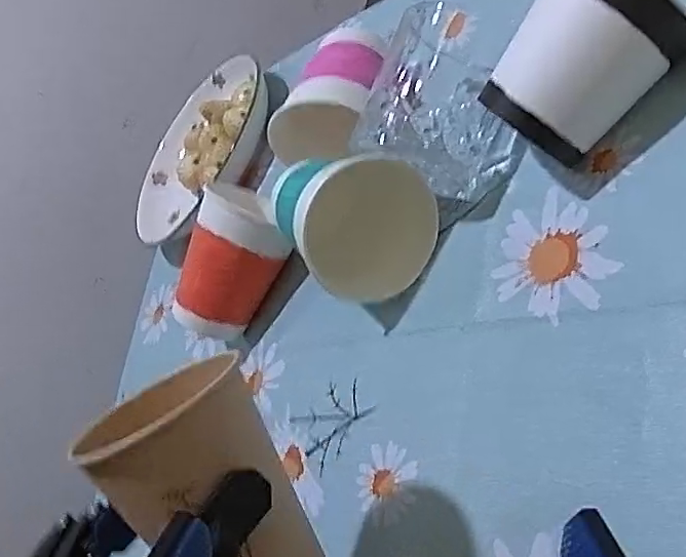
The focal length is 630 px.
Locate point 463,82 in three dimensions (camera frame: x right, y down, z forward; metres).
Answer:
(0.059, -0.099, 0.302)

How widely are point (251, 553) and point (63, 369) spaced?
72.0cm

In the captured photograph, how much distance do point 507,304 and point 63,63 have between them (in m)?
0.85

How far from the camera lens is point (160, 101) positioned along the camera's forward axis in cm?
97.4

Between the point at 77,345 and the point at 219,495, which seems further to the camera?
the point at 77,345

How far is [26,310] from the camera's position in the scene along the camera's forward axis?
0.79 metres

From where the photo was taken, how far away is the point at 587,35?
0.23m

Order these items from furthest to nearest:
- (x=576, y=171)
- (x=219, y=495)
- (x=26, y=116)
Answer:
(x=26, y=116) > (x=576, y=171) > (x=219, y=495)

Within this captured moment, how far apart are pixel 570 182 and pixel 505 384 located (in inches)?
3.99

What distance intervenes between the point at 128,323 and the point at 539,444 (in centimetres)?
76.2

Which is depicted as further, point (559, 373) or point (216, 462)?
point (559, 373)

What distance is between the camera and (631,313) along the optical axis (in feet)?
0.77

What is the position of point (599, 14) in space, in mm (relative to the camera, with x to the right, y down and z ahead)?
(102, -112, 228)

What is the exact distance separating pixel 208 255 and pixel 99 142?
23.70 inches

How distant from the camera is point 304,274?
0.42 m

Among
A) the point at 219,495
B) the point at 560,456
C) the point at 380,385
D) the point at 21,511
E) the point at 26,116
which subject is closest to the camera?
the point at 219,495

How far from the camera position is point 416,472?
0.933 feet

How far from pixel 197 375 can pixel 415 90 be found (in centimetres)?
16.9

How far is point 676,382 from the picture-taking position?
0.21 m

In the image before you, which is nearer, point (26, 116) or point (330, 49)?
point (330, 49)

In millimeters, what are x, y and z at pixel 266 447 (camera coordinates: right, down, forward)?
(-26, 57, 207)

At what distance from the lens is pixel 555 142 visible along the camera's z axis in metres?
0.26

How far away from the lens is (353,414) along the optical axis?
33.1 centimetres
